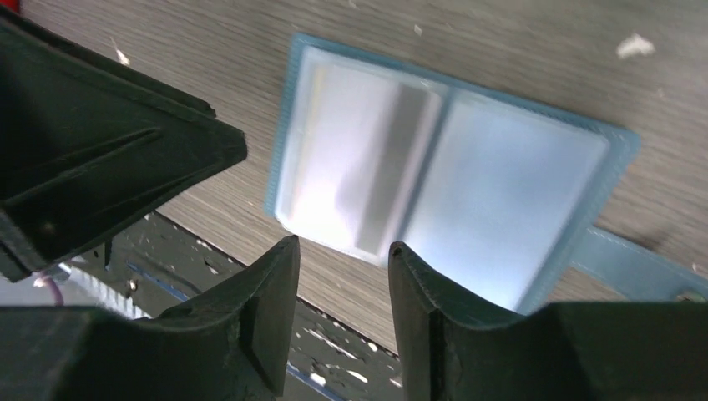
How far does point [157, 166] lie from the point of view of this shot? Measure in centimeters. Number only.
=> 13
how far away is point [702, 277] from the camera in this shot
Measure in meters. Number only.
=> 0.15
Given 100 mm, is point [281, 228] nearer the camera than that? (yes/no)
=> No
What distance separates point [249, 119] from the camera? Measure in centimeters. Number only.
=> 21
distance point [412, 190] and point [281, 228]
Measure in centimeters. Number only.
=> 9
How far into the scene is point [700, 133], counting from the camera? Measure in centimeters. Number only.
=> 13
